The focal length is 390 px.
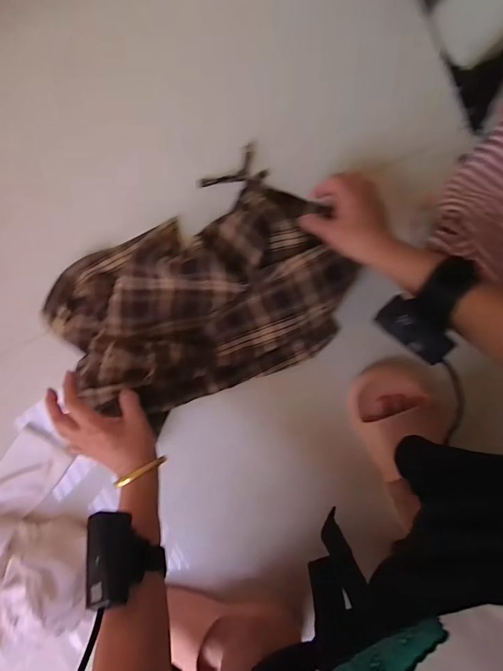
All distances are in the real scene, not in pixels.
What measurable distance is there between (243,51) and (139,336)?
54.8 cm

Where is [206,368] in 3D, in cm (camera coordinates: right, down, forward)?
(-6.2, 4.6, 52.6)

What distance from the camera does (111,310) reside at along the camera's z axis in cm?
50.5

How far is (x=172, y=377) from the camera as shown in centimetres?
52.7

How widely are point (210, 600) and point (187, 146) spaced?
775 mm

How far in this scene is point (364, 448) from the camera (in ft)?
1.738

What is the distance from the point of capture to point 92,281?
0.514 m

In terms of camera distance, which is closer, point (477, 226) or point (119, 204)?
point (477, 226)

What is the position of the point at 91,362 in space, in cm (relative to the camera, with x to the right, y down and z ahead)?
(-21.2, 3.5, 50.4)

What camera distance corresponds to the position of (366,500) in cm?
52.6

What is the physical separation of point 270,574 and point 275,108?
0.765 meters

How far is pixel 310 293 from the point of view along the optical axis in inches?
18.77

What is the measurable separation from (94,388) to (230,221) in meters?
0.275

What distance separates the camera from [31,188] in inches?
26.42

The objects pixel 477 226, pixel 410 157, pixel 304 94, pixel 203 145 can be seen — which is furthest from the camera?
pixel 203 145

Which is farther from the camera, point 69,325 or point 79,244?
point 79,244

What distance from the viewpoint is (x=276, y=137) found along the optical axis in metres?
0.714

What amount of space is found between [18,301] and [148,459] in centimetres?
44.0

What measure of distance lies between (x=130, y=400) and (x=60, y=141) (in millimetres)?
528

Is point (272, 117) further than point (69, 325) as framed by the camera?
Yes

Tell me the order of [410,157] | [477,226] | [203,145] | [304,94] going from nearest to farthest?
[477,226], [410,157], [304,94], [203,145]

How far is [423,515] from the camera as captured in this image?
37.6 cm

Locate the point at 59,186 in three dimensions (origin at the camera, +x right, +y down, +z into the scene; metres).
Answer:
(-0.350, -0.272, 0.698)
